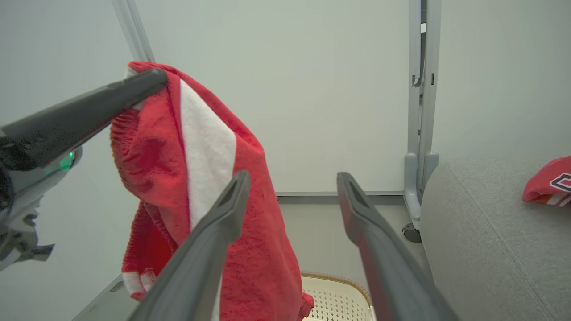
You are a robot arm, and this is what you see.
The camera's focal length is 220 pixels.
Operator: What is the distance between the camera and the spot at (324, 277)? [centimeters] Digits only.
Robot: 48.4
Operator: What's the distance between the spot at (473, 126) and the spot at (91, 78)? [centimeters] Digits only.
Robot: 121.2
Operator: depth from camera for the spot at (364, 175)
[centimeters] Digits only.
Robot: 85.5
Operator: the spot at (473, 126) further than 30 cm from cam
True or false?
Robot: true
Operator: How far away from the viewer does the spot at (463, 193) sit? [centimeters] Digits only.
Robot: 39.7
Operator: From the viewpoint of this shot, is the spot at (87, 272) under 50 cm away? True or false?
Robot: false
